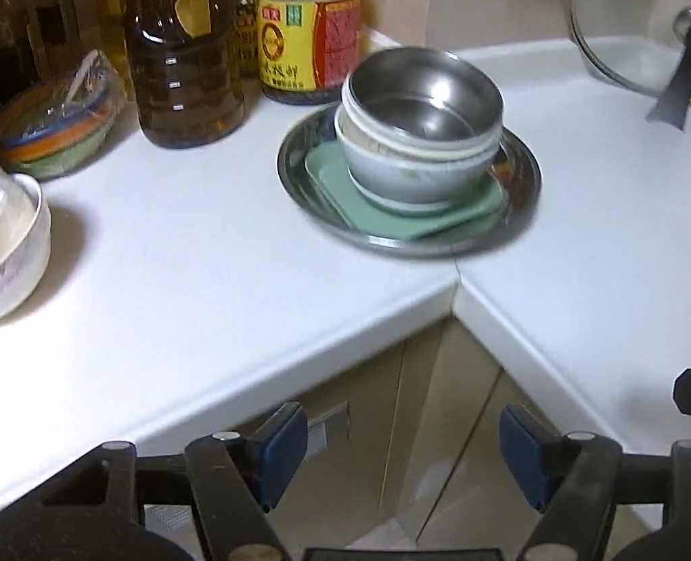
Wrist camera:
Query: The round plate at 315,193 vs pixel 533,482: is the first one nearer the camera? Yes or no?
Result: no
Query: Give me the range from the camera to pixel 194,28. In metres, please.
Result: About 0.383 m.
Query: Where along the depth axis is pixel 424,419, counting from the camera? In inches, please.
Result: Somewhere near 22.2 in.
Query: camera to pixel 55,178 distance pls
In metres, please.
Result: Roughly 0.445 m from the viewpoint.
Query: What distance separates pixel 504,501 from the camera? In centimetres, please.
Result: 48.4 cm, roughly.
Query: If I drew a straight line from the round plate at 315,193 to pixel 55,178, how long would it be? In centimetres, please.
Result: Just about 28.0 cm.
